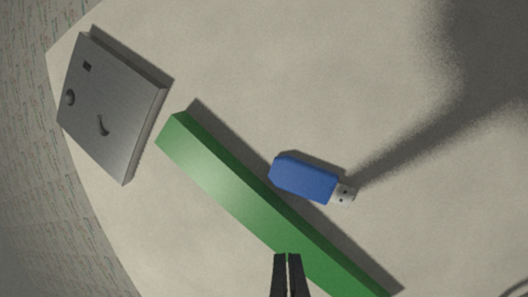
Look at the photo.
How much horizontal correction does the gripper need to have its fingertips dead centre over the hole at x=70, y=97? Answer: 18.4 cm
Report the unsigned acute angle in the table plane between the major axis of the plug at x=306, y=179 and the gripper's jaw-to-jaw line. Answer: 19°
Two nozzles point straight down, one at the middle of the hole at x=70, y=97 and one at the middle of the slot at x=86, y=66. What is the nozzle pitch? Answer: 3.2 cm
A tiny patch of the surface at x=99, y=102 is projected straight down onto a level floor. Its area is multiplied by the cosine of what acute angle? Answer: 0°
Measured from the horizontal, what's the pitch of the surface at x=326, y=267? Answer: 0°
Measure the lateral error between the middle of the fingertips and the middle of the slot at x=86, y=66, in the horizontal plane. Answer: 17.2 cm
